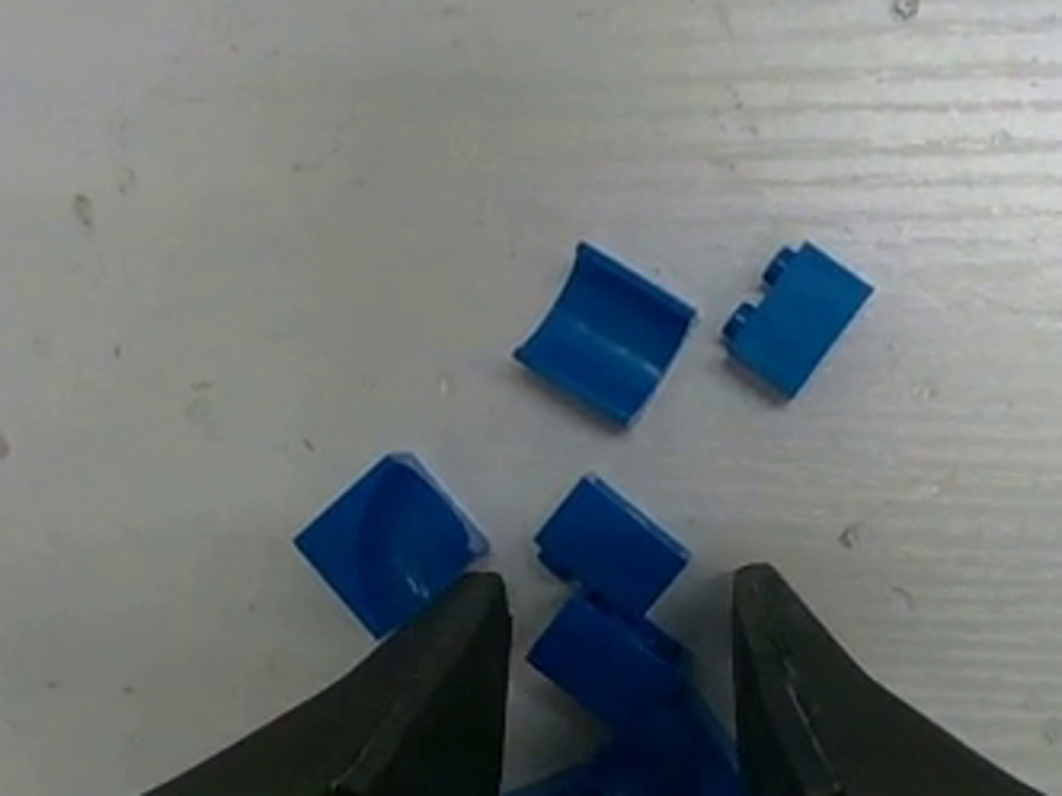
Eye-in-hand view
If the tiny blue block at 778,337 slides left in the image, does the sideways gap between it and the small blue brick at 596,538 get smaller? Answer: yes
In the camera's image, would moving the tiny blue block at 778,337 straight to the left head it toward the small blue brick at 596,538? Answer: yes
